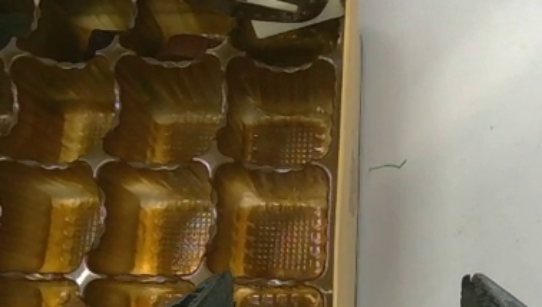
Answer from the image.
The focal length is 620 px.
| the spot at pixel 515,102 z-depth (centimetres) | 27.0 |
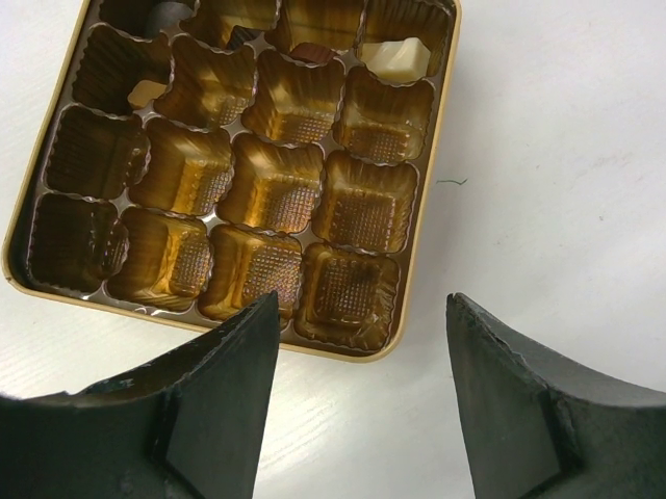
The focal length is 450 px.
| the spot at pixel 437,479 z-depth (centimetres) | 22.5 |
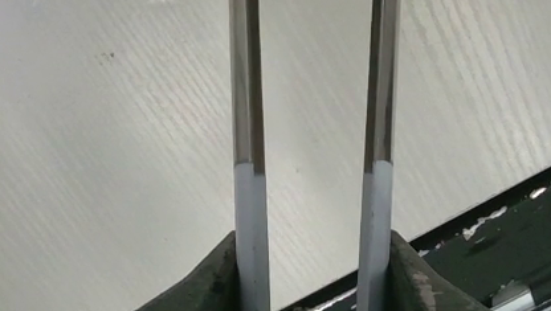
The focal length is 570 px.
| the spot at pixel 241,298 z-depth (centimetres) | 12.0 |
